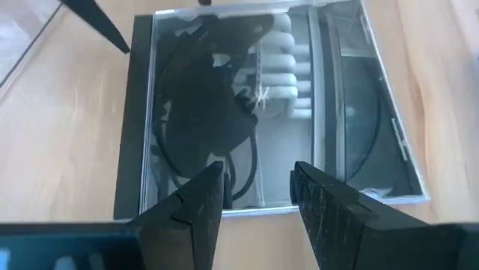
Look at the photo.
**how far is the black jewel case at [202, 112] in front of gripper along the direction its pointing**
About 32 mm

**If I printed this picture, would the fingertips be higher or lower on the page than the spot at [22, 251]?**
Higher

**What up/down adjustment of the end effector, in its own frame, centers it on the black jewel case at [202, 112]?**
Up by 21 mm

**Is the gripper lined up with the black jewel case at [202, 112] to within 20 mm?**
No

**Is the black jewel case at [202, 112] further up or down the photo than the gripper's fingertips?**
Up

